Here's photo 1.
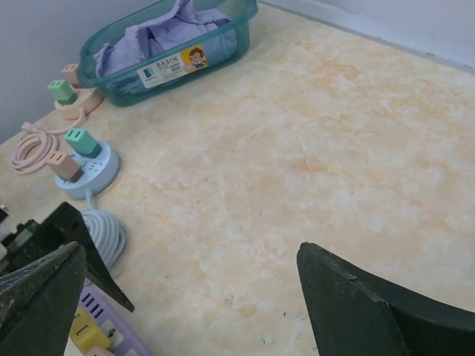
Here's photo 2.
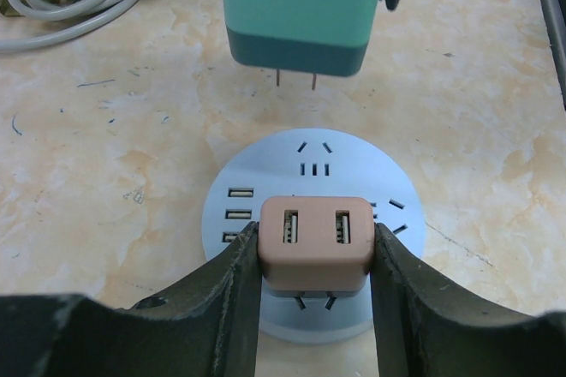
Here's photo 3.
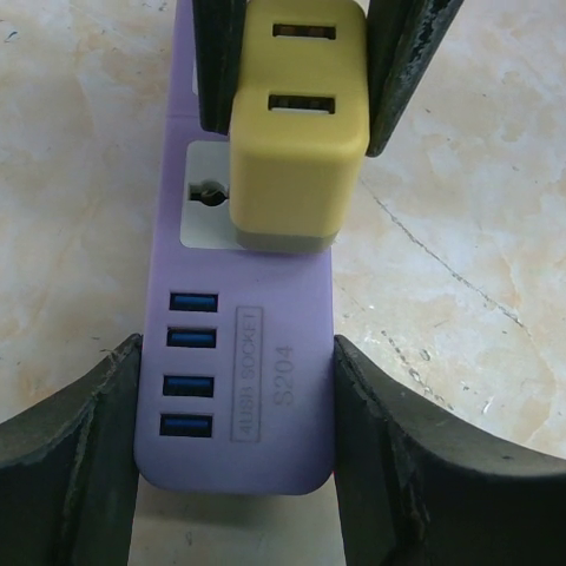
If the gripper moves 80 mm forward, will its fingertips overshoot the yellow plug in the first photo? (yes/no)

yes

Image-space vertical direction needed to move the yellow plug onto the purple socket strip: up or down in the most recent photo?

down

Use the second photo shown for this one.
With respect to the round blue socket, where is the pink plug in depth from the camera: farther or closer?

closer

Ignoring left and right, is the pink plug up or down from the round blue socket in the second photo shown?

down

